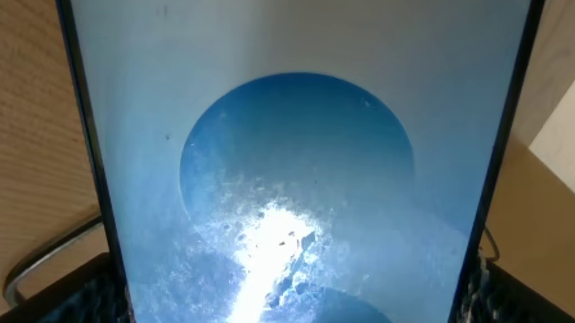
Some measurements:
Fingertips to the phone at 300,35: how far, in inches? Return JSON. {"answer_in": 2.2}
